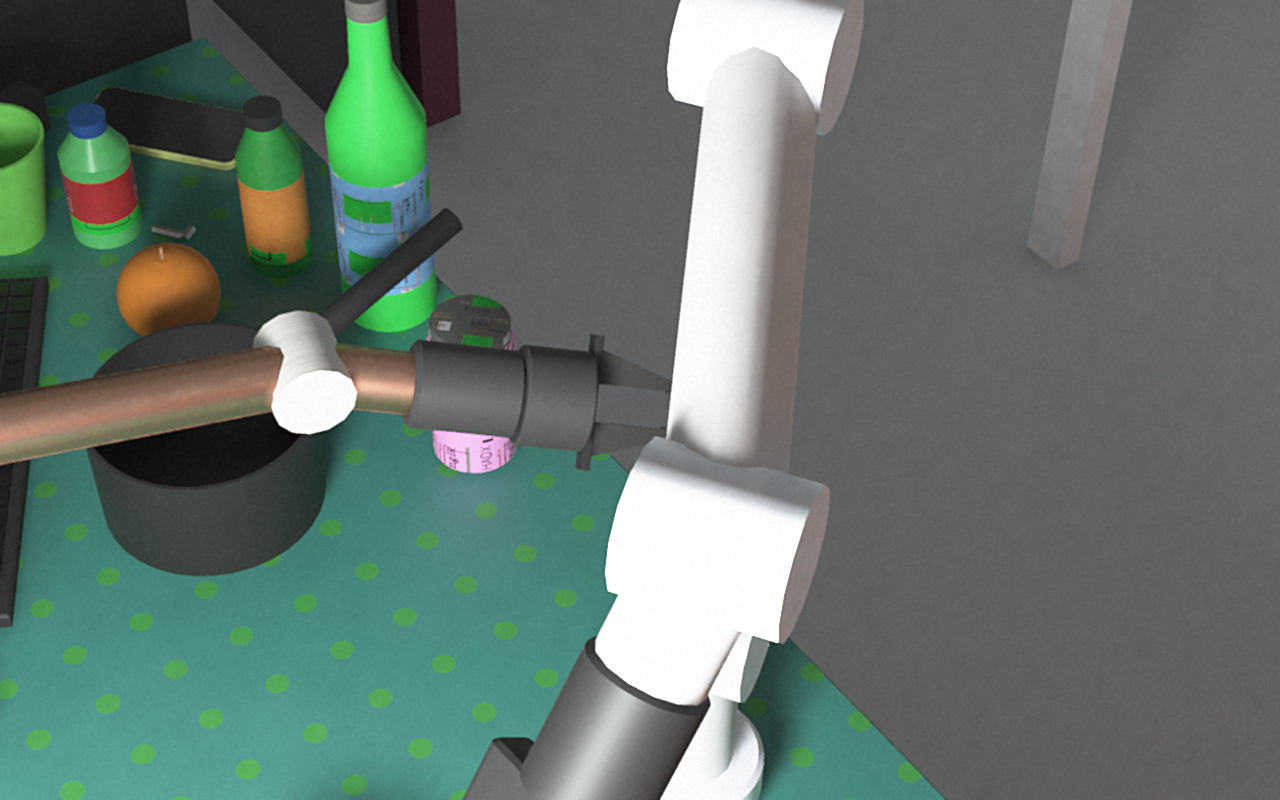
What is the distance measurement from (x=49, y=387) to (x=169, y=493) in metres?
0.194

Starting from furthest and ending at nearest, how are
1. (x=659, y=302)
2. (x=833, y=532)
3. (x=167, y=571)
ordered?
1. (x=659, y=302)
2. (x=833, y=532)
3. (x=167, y=571)

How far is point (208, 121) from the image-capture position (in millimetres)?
1974

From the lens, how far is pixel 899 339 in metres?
3.131

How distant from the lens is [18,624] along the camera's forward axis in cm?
158.4

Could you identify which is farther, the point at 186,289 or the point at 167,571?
the point at 186,289

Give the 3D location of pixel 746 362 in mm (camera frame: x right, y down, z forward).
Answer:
(48, -17, 1019)

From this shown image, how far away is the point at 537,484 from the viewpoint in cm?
168.7

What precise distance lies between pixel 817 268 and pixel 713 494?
7.478 feet

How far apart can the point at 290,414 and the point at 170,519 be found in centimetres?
18.1

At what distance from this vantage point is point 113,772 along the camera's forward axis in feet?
4.910

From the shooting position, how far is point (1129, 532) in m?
2.885

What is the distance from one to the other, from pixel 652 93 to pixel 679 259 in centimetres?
39.2

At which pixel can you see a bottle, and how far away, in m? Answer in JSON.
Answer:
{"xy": [379, 170], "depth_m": 1.683}

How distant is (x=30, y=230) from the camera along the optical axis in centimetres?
185.1

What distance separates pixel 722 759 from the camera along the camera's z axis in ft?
4.756

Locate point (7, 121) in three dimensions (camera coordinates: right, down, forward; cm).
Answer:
(-52.2, -23.0, 184.9)
